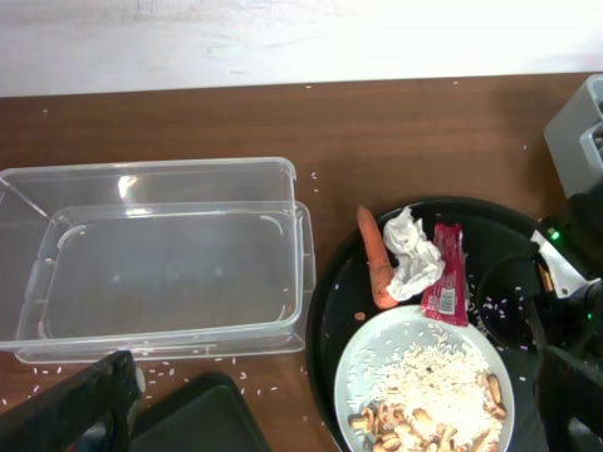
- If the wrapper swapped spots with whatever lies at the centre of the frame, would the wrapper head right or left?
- left
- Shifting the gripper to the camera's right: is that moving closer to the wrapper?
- yes
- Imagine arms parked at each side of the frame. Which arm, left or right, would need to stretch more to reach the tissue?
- left
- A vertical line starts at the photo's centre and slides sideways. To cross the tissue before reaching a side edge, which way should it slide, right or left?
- right
